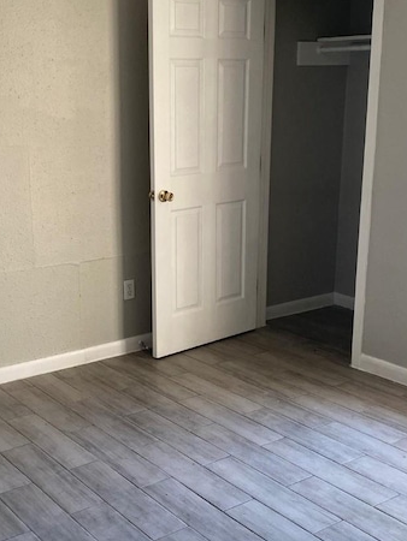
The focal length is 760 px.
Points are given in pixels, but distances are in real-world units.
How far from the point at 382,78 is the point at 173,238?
4.53 ft

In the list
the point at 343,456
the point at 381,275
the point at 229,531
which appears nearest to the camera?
the point at 229,531

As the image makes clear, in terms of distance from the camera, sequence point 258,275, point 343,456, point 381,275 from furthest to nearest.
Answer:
1. point 258,275
2. point 381,275
3. point 343,456

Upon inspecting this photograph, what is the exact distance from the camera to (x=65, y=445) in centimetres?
332

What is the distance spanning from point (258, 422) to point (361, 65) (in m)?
2.72

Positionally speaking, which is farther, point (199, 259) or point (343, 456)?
point (199, 259)

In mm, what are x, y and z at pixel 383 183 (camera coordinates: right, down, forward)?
(923, -449, 3974)

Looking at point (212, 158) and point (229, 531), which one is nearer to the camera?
point (229, 531)

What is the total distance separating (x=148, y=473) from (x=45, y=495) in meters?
0.44

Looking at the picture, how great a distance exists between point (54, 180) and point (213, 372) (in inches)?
53.6

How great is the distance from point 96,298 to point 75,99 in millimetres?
1118

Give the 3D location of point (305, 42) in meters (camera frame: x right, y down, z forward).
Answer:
(0.64, -1.46, 4.89)

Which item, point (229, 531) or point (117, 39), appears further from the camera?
point (117, 39)

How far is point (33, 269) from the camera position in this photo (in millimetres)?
3987

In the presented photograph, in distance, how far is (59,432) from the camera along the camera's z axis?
3437mm

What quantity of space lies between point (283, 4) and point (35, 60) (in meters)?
1.75

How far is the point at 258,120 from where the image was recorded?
4.60 meters

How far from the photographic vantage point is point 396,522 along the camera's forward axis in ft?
9.17

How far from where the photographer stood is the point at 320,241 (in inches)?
211

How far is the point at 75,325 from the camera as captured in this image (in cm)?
423

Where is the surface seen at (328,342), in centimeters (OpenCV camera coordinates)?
(76, 44, 470)

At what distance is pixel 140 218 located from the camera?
4404mm

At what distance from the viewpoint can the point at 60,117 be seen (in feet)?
13.0
